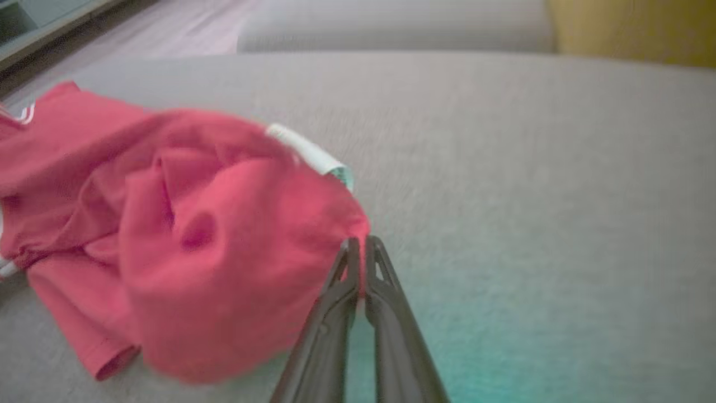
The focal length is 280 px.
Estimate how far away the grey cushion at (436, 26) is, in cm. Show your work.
Physical size ≈ 51.6 cm
Edge pixels: (243, 26), (551, 26)
Size in the image = 551 − 243 = 308 px
Depth = focal length × physical size / size in the image = 280 × 51.6 / 308 = 46.9 cm
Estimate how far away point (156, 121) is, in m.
0.12
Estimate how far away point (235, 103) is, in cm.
24.1
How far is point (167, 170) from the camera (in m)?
0.11
